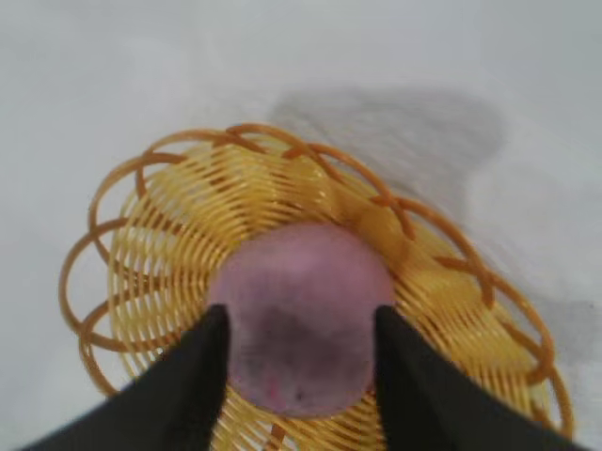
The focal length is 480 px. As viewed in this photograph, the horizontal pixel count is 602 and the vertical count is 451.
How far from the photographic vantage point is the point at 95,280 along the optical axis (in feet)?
0.742

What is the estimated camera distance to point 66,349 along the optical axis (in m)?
0.231

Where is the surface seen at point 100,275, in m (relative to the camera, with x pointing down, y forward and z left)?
(0.028, 0.226, 0.095)

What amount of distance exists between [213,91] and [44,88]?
0.082 m

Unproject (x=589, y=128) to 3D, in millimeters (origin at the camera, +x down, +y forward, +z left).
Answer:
(-33, 185, -108)

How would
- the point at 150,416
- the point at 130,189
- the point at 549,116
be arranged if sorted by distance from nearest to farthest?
the point at 150,416 < the point at 549,116 < the point at 130,189

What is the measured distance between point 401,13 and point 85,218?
0.165 m

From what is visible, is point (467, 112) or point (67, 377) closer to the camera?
point (467, 112)

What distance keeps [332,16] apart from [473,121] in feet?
0.236

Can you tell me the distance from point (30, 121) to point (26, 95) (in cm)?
1.2

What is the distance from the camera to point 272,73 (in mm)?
206

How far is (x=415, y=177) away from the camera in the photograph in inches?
7.76

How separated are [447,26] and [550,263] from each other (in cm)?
10.2

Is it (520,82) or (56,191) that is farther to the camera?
(56,191)

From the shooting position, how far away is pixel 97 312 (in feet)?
0.741

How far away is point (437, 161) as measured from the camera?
19.6 cm

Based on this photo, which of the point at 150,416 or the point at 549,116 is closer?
the point at 150,416

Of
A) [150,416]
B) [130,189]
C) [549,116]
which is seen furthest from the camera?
[130,189]

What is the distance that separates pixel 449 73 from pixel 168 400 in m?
0.164

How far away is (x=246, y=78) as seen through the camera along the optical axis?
207mm

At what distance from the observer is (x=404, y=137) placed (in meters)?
0.197

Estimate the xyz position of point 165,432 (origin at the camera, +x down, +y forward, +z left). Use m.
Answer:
(0.031, 0.069, 0.020)

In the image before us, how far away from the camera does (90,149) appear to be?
22.2 cm
